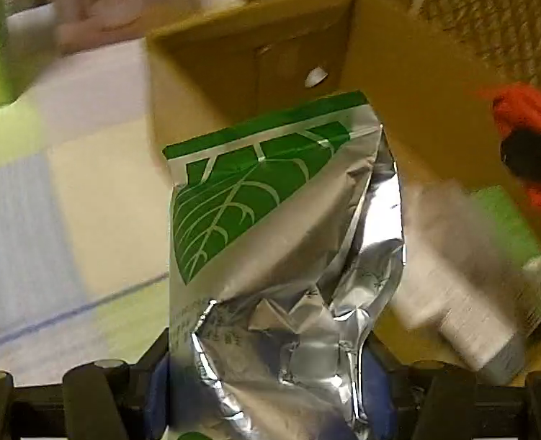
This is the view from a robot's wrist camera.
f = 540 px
Q1. Measure how far the spot at pixel <342, 101> and the spot at pixel <362, 438> are from each other.
A) 90 mm B) 29 mm C) 158 mm D) 52 mm
A1. A

Q2. What is the true 3D distance from the spot at pixel <118, 243> to the spot at pixel <190, 420>?
A) 111 mm B) 66 mm C) 317 mm D) 188 mm
A2. C

Q3. Compare the depth of the spot at pixel <342, 101> and the spot at pixel <190, 420>. Which is farther?
A) the spot at pixel <190, 420> B) the spot at pixel <342, 101>
A3. B

